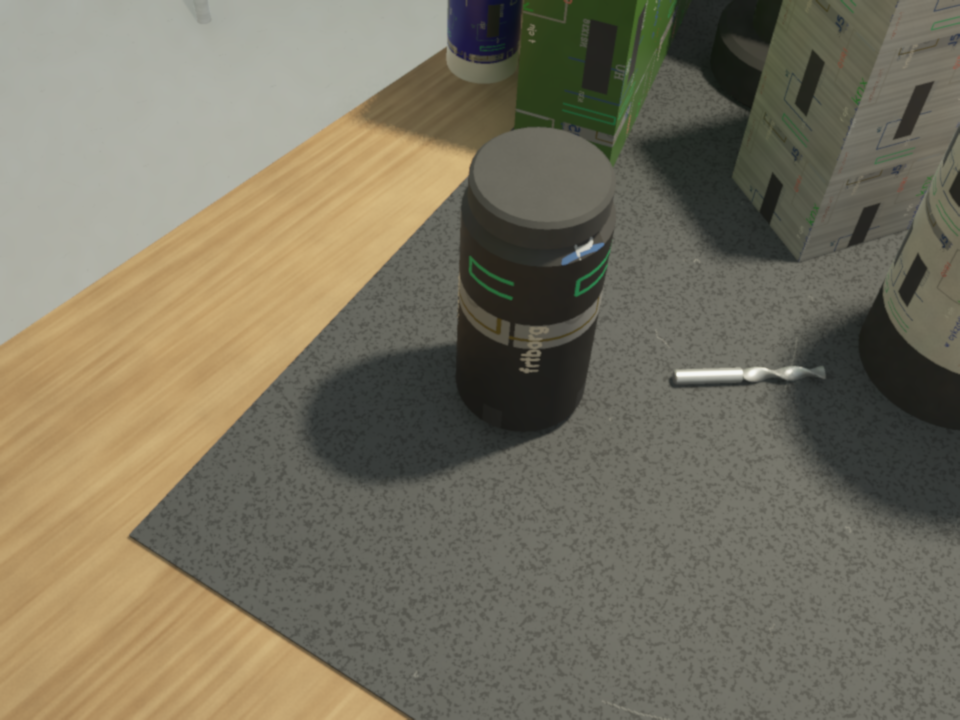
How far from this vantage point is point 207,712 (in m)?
0.443

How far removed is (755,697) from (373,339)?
0.248 meters

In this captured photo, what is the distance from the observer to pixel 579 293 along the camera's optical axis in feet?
1.485

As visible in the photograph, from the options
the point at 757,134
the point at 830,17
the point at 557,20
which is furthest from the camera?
the point at 757,134

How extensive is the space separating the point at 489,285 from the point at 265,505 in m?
0.148

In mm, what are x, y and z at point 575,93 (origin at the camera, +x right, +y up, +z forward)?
(52, 144, 599)

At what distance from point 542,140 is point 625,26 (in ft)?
0.468

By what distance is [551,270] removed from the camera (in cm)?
43.4

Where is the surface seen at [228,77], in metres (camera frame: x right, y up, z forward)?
(-0.451, 0.506, 1.982)

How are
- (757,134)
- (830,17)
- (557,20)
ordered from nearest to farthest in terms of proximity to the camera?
(830,17), (557,20), (757,134)

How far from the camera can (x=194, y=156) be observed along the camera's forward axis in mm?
1851

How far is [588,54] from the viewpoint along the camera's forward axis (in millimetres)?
577

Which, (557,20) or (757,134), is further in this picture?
(757,134)

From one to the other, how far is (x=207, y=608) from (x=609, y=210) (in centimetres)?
23.7

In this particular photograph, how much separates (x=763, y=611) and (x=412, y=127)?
1.156 feet

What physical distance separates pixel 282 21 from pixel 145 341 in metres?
1.669

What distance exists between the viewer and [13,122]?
1.887 m

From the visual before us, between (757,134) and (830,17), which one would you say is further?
(757,134)

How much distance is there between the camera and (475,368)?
0.500 meters

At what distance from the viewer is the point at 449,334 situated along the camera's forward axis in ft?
1.854

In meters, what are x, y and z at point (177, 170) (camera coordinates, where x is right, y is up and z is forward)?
(-0.500, 0.313, 1.829)

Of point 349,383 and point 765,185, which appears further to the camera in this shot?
point 765,185

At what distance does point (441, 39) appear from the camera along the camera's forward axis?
2.073 meters
